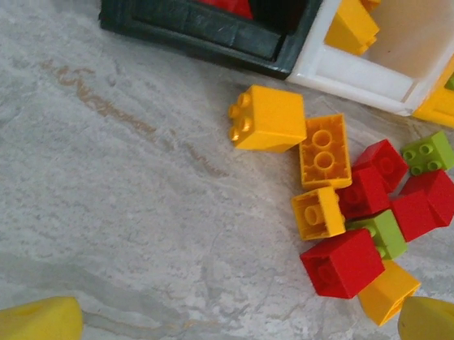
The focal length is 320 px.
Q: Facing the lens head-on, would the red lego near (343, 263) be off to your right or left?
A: left
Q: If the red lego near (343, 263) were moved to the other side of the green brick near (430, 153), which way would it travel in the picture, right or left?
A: right
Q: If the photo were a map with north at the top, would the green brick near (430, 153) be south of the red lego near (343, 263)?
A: no
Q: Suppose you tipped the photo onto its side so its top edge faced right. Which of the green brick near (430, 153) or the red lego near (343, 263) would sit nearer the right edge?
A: the green brick
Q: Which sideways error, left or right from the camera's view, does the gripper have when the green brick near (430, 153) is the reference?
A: left
